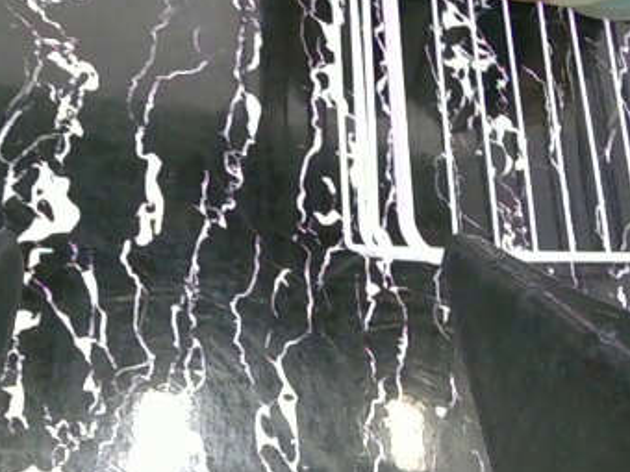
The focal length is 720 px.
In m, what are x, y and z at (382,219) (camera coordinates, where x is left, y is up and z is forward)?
(-0.041, 0.011, 0.456)

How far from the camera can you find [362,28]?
47.4 cm

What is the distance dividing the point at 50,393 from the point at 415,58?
310mm

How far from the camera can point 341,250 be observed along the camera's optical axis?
0.440 metres

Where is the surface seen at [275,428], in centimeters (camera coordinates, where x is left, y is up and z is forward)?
(2.3, -10.4, 40.6)

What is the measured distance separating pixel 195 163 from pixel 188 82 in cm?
5.0

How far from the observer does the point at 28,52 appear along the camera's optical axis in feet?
1.254

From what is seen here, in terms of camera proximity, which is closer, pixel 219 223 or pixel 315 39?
pixel 219 223

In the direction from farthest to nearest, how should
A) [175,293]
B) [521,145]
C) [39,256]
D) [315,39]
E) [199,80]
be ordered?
[521,145]
[315,39]
[199,80]
[175,293]
[39,256]

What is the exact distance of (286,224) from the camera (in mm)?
429

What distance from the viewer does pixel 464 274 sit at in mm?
144

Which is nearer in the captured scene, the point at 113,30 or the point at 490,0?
the point at 113,30

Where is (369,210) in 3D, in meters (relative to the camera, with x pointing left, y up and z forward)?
(-0.033, 0.017, 0.452)

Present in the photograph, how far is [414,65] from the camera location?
1.594 feet

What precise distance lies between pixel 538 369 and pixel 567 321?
0.012 metres

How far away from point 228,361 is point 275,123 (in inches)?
5.66

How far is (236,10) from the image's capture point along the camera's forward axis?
1.439 feet

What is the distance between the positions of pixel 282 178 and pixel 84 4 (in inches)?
6.12

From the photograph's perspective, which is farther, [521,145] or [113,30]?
[521,145]

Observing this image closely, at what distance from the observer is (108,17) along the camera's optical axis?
404mm

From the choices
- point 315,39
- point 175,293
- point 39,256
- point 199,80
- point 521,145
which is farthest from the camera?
point 521,145

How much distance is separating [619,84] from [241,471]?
1.301 ft

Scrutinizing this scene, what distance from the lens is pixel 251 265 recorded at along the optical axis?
416 millimetres
